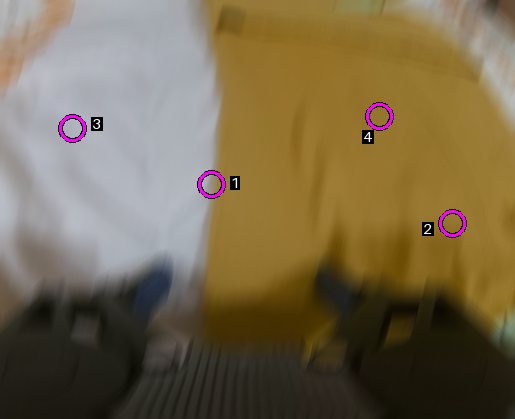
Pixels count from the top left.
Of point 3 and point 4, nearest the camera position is point 3.
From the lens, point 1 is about 6.3 inches away.
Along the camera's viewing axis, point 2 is 6.7 inches out.
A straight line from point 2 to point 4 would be 4.0 inches long.
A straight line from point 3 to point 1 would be 4.3 inches long.
